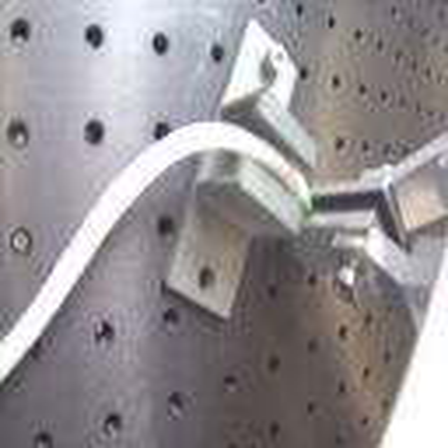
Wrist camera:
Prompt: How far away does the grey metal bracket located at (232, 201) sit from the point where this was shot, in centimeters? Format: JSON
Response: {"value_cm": 12.0}

